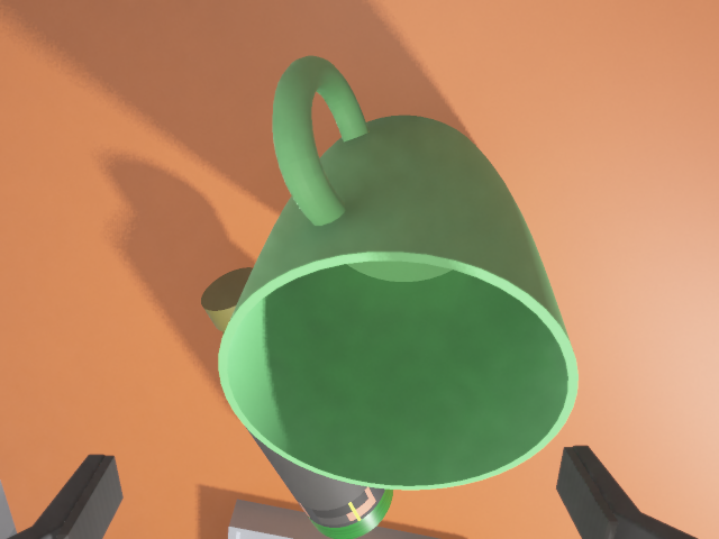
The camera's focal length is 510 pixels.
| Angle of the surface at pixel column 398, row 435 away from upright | 1 deg |
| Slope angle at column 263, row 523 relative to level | 90 deg |
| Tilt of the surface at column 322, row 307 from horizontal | 85 deg |
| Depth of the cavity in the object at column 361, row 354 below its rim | 10.1 cm |
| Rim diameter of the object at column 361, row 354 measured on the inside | 9.4 cm |
